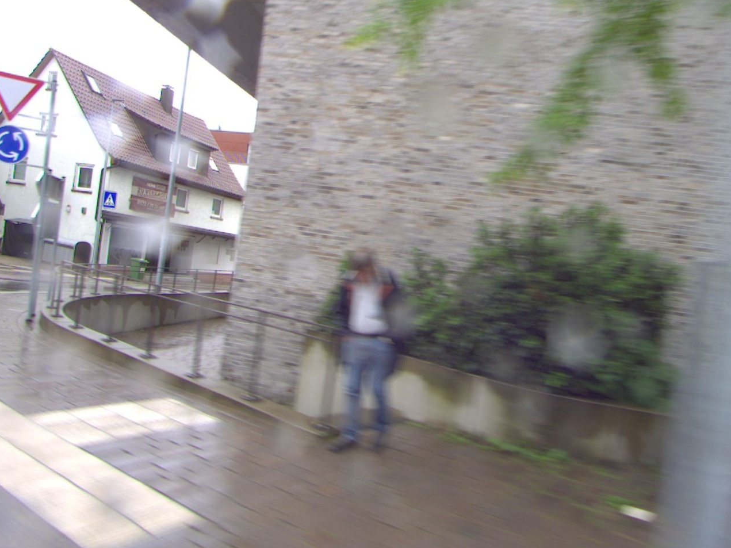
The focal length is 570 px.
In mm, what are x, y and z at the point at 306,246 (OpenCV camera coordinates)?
(-864, -391, 8585)

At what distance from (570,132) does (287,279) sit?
6.36 meters

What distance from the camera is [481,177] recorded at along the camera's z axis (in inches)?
314

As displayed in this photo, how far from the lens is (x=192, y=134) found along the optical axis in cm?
3909

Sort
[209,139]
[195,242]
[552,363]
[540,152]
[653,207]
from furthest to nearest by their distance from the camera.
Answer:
[209,139] → [195,242] → [653,207] → [552,363] → [540,152]

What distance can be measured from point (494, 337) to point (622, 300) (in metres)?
1.55

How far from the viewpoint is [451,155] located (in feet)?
26.5

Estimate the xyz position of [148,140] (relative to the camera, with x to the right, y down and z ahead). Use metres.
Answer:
(-11.81, -7.07, 32.74)

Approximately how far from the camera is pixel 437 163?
320 inches

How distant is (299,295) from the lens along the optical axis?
859cm

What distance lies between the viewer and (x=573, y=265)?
5122mm

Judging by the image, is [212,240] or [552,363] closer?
[552,363]

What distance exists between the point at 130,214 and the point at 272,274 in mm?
24767

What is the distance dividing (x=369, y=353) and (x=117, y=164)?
90.8ft

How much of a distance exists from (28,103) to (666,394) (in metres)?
10.1

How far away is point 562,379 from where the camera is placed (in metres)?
4.81

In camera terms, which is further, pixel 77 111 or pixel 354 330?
pixel 77 111

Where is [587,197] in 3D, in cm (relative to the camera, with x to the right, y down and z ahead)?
(309, -102, 764)

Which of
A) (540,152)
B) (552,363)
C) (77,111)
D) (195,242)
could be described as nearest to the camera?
(540,152)

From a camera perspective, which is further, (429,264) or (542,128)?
(429,264)

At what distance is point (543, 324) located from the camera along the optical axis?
5.00 meters

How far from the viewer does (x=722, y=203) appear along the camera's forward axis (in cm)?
724

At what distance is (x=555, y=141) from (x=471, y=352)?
3013mm
